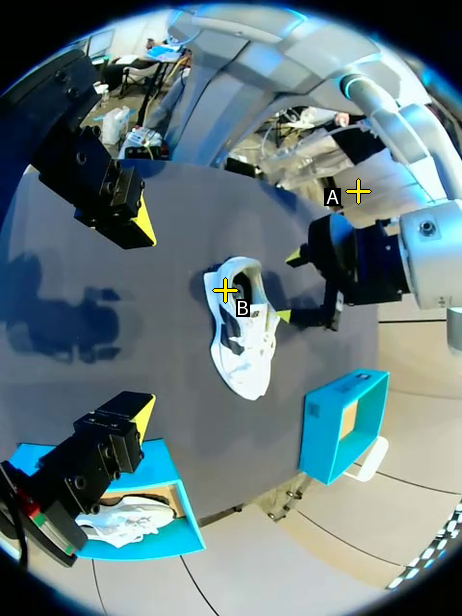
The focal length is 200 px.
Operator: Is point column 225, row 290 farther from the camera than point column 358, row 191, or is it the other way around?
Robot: Point column 358, row 191
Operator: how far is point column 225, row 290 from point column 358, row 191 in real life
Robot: Around 247.4 centimetres
